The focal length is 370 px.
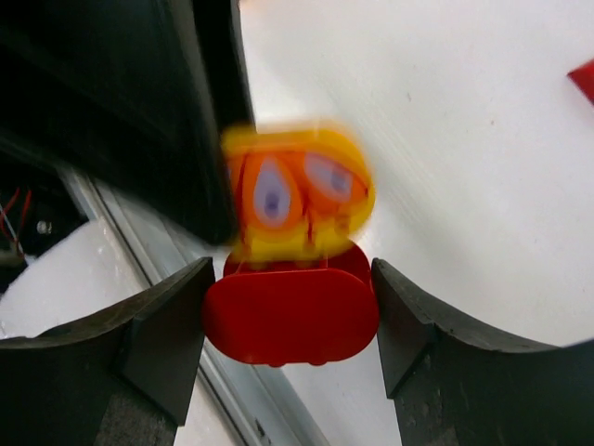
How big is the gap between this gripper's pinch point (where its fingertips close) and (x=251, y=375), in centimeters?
21.5

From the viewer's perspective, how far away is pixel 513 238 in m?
0.304

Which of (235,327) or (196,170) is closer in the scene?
(196,170)

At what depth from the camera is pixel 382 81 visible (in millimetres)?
346

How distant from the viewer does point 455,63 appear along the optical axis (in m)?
0.339

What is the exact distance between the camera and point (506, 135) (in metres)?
0.320

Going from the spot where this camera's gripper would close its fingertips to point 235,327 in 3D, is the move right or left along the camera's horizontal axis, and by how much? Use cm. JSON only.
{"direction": "left", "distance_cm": 1.8}

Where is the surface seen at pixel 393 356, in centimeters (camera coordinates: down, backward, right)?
(4.0, -10.7, 2.6)

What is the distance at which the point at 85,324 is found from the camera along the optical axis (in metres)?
0.081

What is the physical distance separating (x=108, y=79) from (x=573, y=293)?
0.345 meters

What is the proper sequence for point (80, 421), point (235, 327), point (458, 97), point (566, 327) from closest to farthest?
point (80, 421) → point (235, 327) → point (566, 327) → point (458, 97)

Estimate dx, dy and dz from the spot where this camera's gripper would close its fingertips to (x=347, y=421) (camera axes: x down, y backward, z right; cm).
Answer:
(14.7, -14.9, 4.1)

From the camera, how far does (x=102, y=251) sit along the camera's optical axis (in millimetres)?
350

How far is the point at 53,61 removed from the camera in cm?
8.9

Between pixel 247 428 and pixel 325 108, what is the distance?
29.9 cm

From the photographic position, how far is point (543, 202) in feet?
1.003

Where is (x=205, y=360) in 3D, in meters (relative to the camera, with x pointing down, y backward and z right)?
(0.128, -0.329, -0.090)

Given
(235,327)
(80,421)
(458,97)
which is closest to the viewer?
(80,421)

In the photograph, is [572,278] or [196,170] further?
[572,278]

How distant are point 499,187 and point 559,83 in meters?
0.111

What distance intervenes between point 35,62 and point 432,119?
0.309 m

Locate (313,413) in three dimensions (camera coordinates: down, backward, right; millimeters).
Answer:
(161, -303, 7)

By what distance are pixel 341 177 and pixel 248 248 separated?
0.123ft

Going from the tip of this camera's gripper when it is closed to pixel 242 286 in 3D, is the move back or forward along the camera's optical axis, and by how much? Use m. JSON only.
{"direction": "back", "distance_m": 0.030}

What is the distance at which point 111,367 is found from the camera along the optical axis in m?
0.072

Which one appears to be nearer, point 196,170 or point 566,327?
point 196,170

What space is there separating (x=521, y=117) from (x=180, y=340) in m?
0.338
